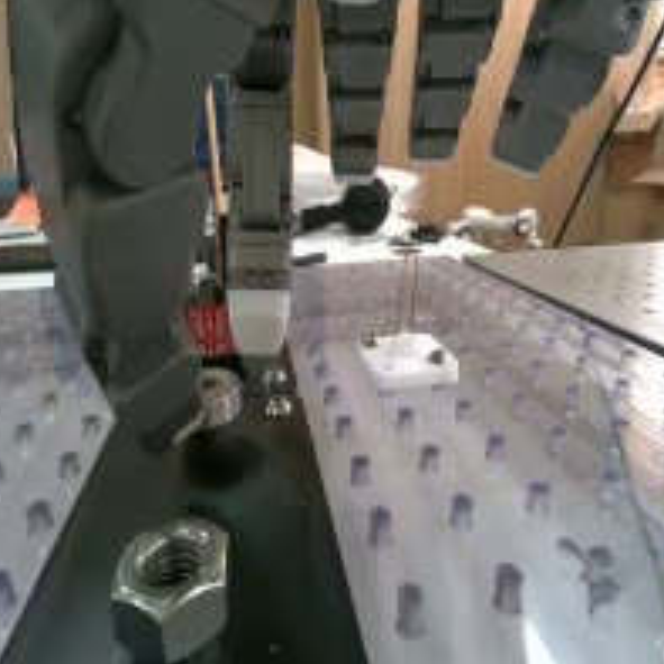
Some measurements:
The depth of the large nut near [176, 611] is 7.3 cm.
The depth of the black strip near [291, 598] is 9.8 cm.
The depth of the bearing near [220, 396] is 14.0 cm.
The depth of pixel [547, 183] is 284.1 cm.
The depth of pixel [352, 190] is 99.9 cm.
